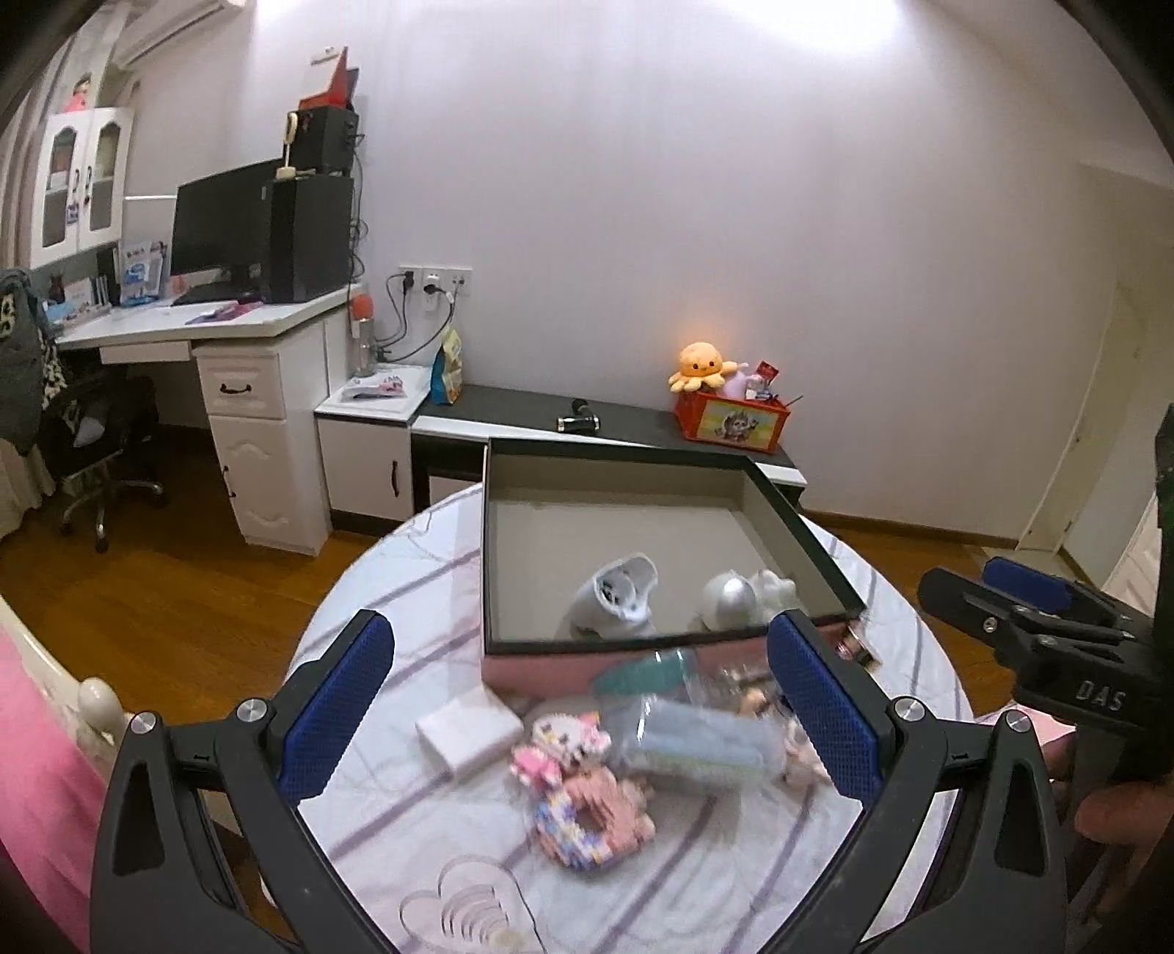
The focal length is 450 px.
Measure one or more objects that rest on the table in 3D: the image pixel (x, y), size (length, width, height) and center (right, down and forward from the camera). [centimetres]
1. hello kitty toy: [562, 745]; [5.4, 3.9, 3.0]; [-1.5, 14.8, 21.4] cm

